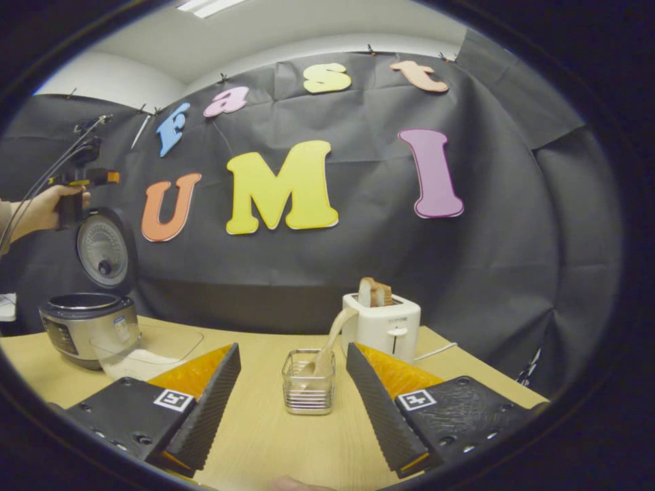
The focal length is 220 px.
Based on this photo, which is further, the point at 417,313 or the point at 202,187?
the point at 202,187

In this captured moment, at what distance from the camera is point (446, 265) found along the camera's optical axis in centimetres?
56.6

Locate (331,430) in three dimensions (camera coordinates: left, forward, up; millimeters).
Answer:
(-22, 199, -275)

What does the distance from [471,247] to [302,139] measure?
627 mm

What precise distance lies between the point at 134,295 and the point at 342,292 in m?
0.89

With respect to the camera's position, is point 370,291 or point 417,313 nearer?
point 417,313

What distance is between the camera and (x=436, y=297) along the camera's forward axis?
58.2 centimetres

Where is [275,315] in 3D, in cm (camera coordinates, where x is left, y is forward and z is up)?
(14.6, 61.2, -23.0)

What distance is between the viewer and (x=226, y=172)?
0.69 m

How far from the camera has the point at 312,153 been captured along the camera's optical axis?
630mm

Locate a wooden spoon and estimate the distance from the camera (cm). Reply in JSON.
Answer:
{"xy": [334, 331], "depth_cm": 33.7}

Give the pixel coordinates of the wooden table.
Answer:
(273,444)

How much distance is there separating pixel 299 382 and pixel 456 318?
52.9cm

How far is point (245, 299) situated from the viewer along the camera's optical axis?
0.62m

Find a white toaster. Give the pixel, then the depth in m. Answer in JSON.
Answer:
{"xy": [383, 329], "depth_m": 0.340}

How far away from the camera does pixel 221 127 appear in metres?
0.74

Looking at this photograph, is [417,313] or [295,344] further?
[295,344]

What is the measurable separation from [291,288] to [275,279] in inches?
2.07

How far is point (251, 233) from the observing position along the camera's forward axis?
0.64 m

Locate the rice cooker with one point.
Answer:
[89, 329]

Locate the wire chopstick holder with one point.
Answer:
(306, 391)

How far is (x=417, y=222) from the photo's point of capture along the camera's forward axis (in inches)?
21.96
